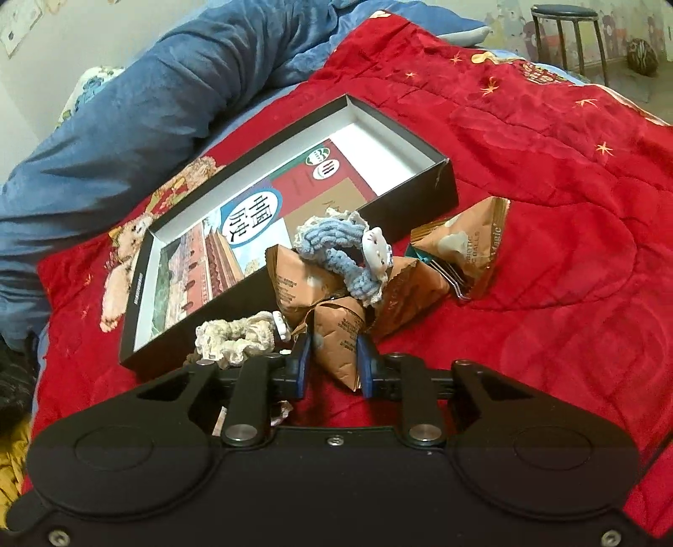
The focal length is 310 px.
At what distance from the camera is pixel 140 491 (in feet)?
0.110

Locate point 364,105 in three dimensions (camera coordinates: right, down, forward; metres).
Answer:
(0.032, -0.173, 0.310)

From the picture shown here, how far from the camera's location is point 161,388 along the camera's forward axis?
0.072 m

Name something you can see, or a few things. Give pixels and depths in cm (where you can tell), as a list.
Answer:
- dark stool (565,12)
- blue knitted scrunchie (334,253): 15.9 cm
- metal-handled clip (450,269): 17.6 cm
- shallow black box (416,197): 20.4 cm
- brown triangular snack packet (338,330): 14.0 cm

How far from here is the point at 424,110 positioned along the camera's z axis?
322mm

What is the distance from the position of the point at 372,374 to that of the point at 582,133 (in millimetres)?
277

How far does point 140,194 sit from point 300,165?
474 mm

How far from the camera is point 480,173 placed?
232 mm

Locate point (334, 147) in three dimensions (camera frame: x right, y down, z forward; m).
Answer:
(0.000, -0.131, 0.335)

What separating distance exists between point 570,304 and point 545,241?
0.050 m

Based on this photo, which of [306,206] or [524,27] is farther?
[524,27]

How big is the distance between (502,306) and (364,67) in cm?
52.8

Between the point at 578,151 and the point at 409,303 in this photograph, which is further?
the point at 578,151

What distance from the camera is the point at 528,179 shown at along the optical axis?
20.1cm

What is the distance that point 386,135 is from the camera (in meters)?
0.297

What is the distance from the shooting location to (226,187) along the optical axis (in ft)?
1.218

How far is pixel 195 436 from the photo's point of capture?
0.051 m
